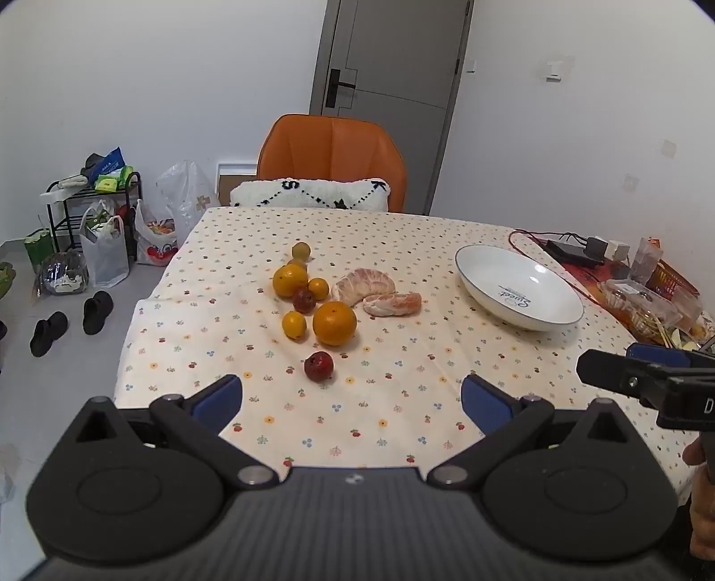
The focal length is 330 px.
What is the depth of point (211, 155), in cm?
169.8
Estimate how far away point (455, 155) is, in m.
1.871
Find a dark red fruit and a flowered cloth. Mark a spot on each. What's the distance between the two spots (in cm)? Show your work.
Dark red fruit: at (318, 368), depth ≈ 27.2 cm
Flowered cloth: at (388, 406), depth ≈ 26.9 cm
Offset in the image plane ≈ 6.7 cm
Depth offset = 27.2 − 26.9 = 0.3 cm
Straight-line distance = √(offset in the image plane² + depth offset²) = √(6.7² + 0.3²) = 6.7 cm
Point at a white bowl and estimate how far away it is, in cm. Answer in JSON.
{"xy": [515, 287], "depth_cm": 48.1}
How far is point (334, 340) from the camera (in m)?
0.307
